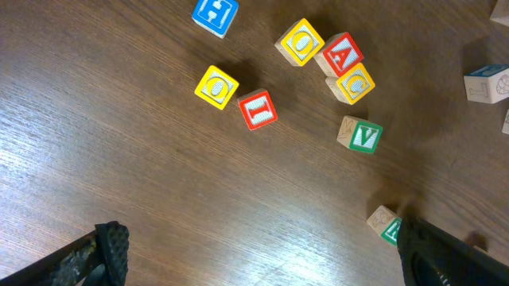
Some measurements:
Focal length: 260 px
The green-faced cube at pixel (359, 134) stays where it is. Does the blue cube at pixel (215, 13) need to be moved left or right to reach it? right
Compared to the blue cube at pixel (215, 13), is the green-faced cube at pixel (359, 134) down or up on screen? down
